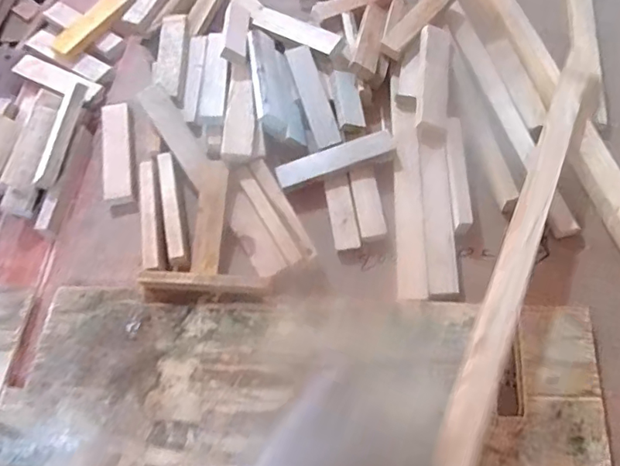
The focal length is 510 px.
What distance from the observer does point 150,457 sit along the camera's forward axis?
0.571 m

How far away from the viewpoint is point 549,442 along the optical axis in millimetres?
519

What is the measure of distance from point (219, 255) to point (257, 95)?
0.728 feet

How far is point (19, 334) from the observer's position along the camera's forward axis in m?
0.648

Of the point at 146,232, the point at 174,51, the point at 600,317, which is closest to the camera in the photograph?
the point at 600,317

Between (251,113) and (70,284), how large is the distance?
0.317 metres

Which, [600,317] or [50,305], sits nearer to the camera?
[600,317]

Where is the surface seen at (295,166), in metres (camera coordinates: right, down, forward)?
(-0.018, -0.088, 0.679)

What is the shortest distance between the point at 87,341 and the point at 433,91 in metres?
0.538

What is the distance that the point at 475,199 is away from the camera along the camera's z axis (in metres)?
0.630

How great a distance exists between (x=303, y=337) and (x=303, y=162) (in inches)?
9.00

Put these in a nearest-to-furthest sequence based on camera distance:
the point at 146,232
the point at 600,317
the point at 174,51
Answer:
1. the point at 600,317
2. the point at 146,232
3. the point at 174,51

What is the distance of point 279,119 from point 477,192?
28.1 centimetres

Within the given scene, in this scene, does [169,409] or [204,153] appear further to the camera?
[204,153]

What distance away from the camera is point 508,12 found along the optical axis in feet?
2.459

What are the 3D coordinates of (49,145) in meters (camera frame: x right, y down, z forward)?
(-0.348, -0.119, 0.727)

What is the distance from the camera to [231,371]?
595 millimetres

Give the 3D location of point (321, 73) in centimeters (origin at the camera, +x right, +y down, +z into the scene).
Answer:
(1.7, -22.4, 71.8)

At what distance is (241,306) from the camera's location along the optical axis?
62.4 cm

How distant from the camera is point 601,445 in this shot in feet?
1.672

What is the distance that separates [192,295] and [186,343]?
57 millimetres

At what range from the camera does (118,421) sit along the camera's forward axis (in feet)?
1.937
